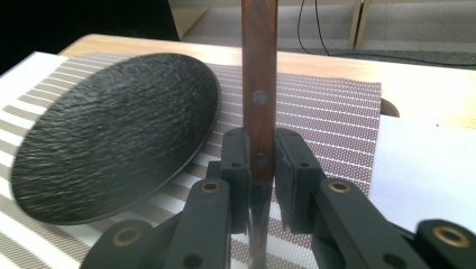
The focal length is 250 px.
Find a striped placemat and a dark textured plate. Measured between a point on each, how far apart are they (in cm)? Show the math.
Striped placemat: pixel (328, 107), depth: about 22.2 cm
Dark textured plate: pixel (119, 135), depth: about 24.2 cm
Difference across the image: about 20.2 cm
Depth difference = 24.2 - 22.2 = 2.0 cm
Distance = sqrt(difference across the image^2 + depth difference^2) = sqrt(20.2^2 + 2.0^2) = 20.3 cm
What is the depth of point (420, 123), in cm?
19.3
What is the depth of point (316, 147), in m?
0.198
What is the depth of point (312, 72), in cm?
28.7
